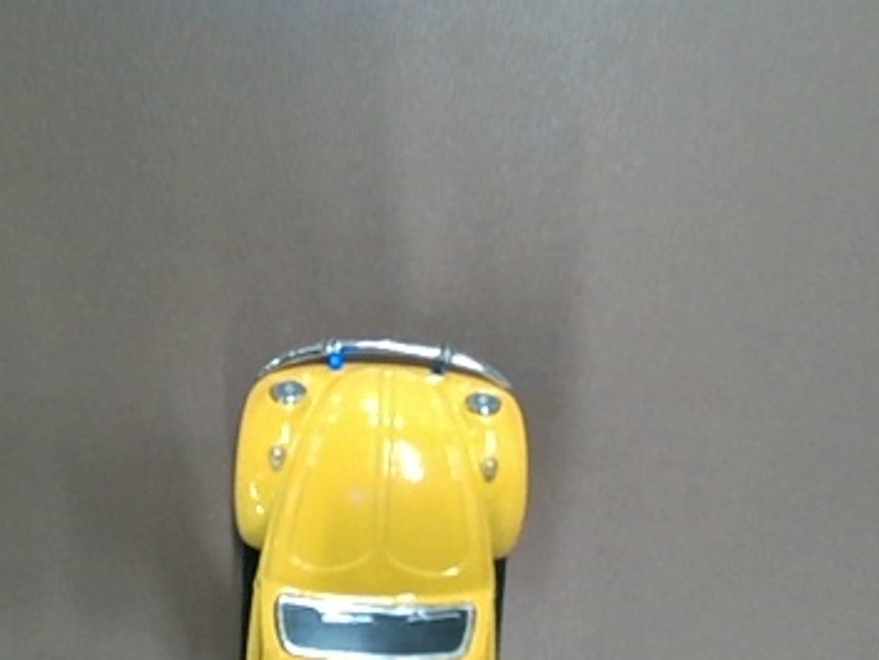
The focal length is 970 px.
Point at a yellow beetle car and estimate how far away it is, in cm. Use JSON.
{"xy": [379, 486], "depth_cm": 14.6}
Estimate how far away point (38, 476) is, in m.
0.17
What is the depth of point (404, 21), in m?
0.16
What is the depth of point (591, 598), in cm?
17.7
